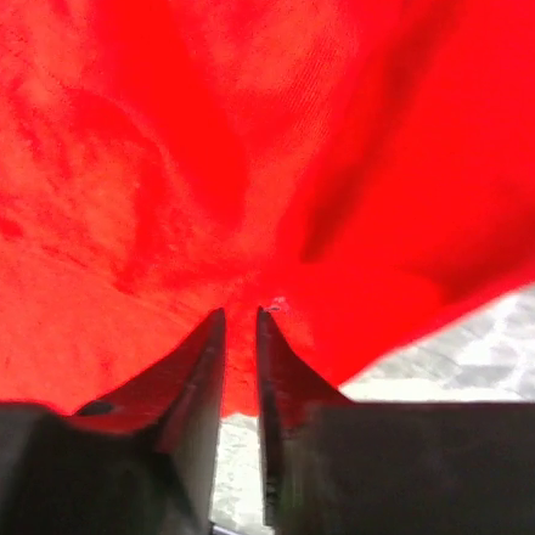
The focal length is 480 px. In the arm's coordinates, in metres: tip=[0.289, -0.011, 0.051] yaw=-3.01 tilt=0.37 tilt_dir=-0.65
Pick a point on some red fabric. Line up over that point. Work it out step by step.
Red fabric: pixel (110, 155)
Where the gripper would land: (270, 254)
Error right in the picture: about -0.060 m
Error up in the picture: about 0.033 m
Picture right, in the arm's axes = (cos(yaw), sin(yaw)) = (cos(-3.01), sin(-3.01)) = (-0.991, -0.131)
Picture up, in the arm's axes = (-sin(yaw), cos(yaw)) = (0.131, -0.991)
Move = error right * picture right + error up * picture up = -0.060 * (-0.991, -0.131) + 0.033 * (0.131, -0.991) = (0.064, -0.025) m
Target = tip + move = (0.289, -0.011) + (0.064, -0.025) = (0.353, -0.036) m
Distance to move = sqrt(0.064^2 + (-0.025)^2) = 0.069 m
Lined up before moving (within 0.02 m)? 0.069 >= 0.02, so no
